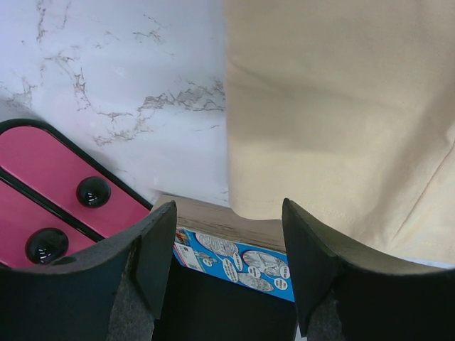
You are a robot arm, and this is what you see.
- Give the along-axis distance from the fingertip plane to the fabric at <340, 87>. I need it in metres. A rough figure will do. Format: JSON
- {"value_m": 0.04}
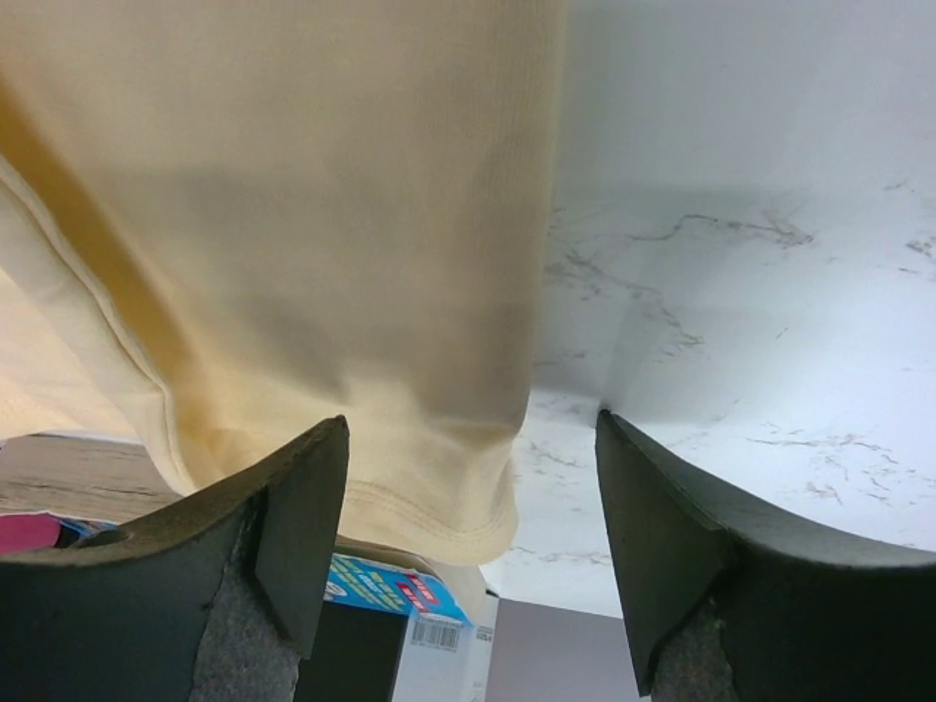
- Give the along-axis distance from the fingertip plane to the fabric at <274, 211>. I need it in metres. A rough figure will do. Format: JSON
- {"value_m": 0.01}
